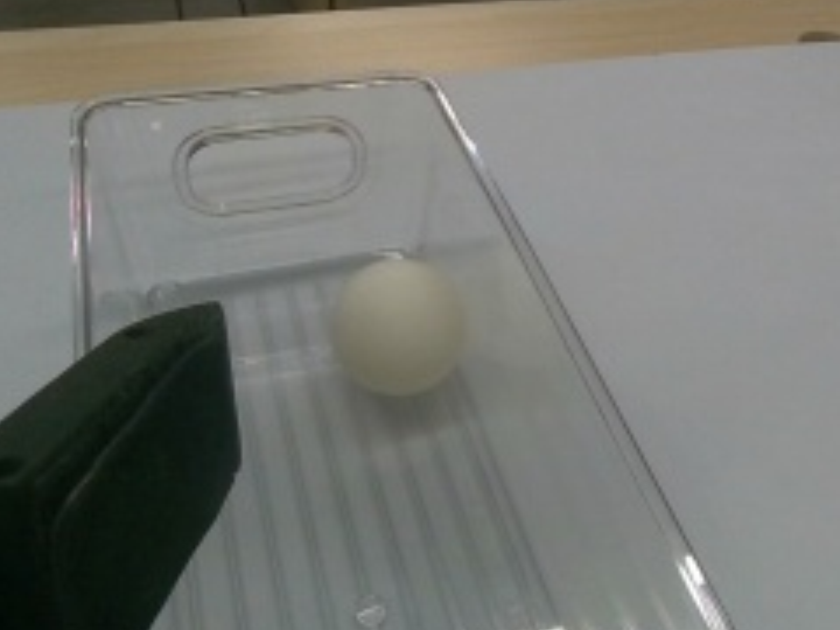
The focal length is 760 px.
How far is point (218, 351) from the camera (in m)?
0.086
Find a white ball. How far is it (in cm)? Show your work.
Location: (400, 327)
Edges: (399, 257), (399, 397)
Apparent size = 397 - 257 = 140 px
Physical size ≈ 4.2 cm
Distance = focal length × physical size / apparent size = 760 × 4.2 / 140 = 22.8 cm
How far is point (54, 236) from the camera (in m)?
0.264
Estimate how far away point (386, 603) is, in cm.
19.6
